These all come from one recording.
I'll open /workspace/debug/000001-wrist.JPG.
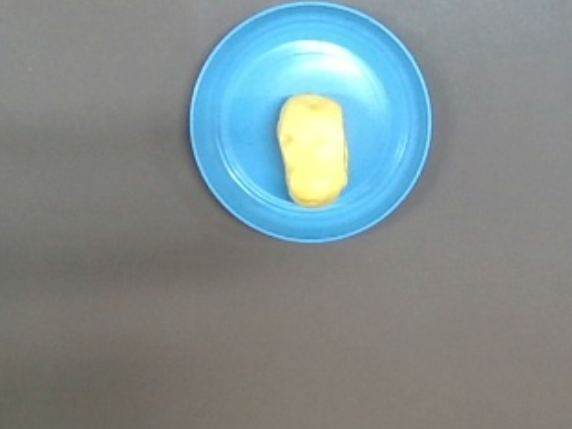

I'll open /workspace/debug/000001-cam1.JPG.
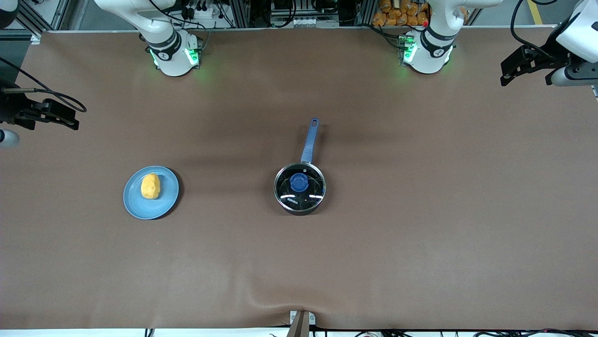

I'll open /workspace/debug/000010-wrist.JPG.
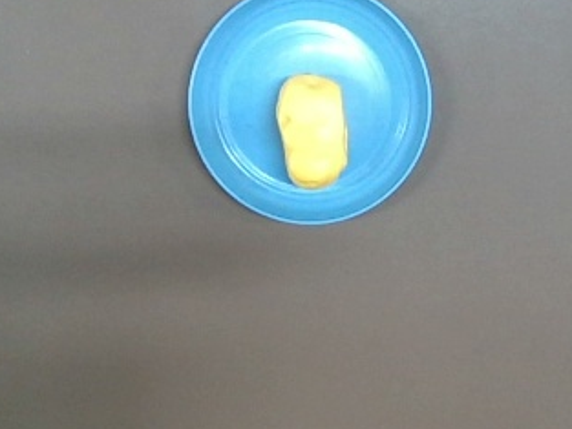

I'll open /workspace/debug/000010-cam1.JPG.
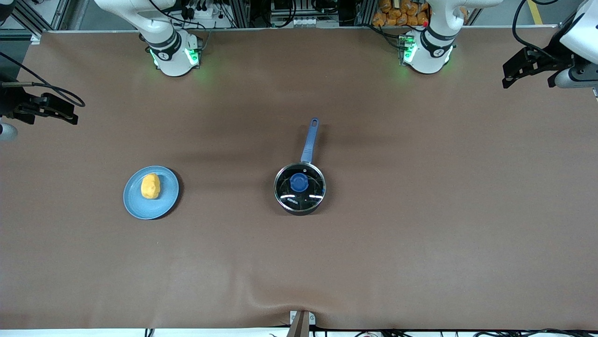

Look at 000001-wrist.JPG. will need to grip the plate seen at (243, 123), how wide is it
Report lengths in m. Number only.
0.195
